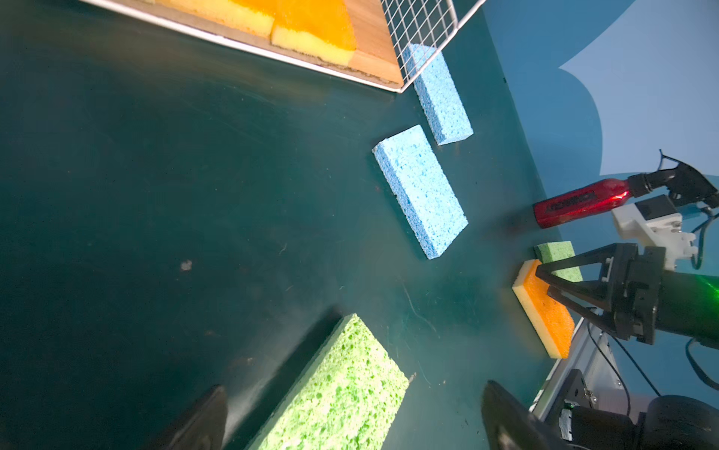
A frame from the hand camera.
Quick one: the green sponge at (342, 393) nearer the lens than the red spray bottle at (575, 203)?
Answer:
Yep
